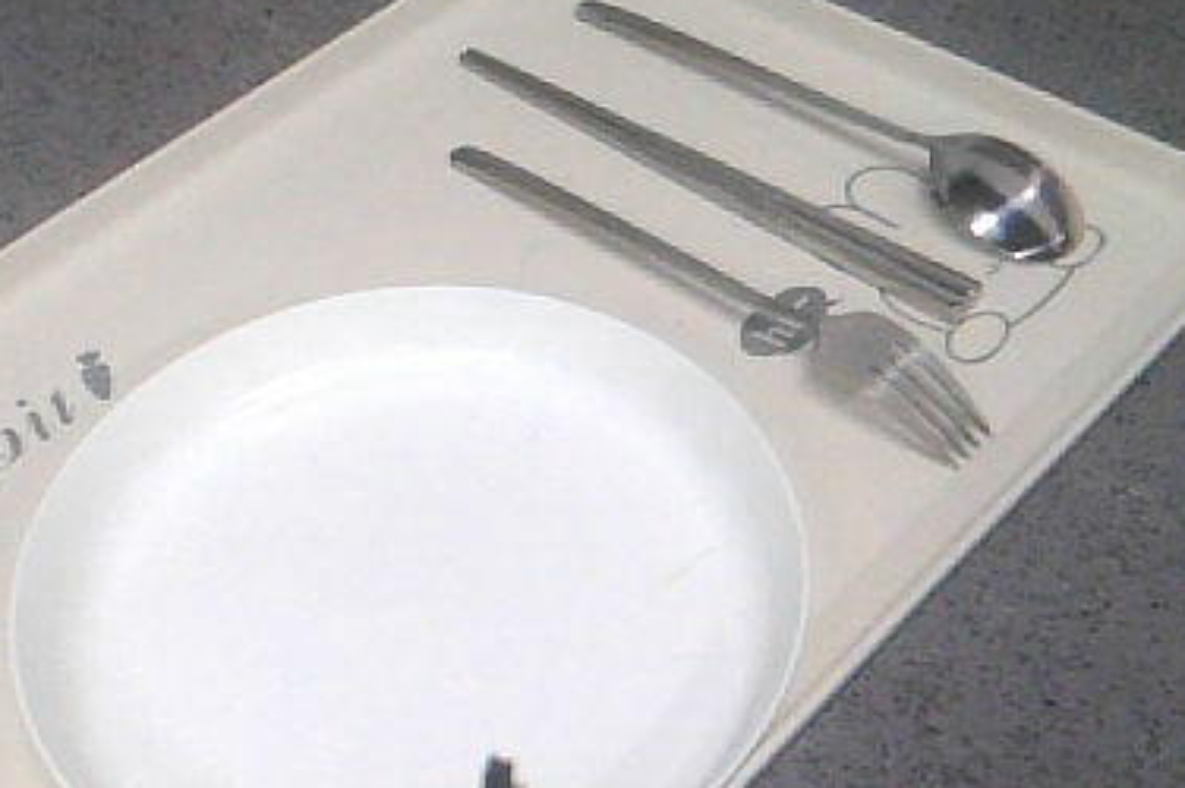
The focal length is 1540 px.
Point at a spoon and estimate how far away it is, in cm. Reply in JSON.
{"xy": [1006, 200], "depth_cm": 43.9}
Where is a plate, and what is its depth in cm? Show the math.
Location: (401, 534)
Opposite edges: (15, 653), (803, 530)
Size in the image = sqrt((803 - 15)**2 + (653 - 530)**2) = 798 px
Real size ~ 18.2 cm
Depth = focal length * real size / size in the image = 1540 * 18.2 / 798 = 35.1 cm
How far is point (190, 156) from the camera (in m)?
0.476
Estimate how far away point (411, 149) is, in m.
0.482
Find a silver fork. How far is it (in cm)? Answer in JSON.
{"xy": [871, 357], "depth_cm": 41.5}
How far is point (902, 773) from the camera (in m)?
0.341
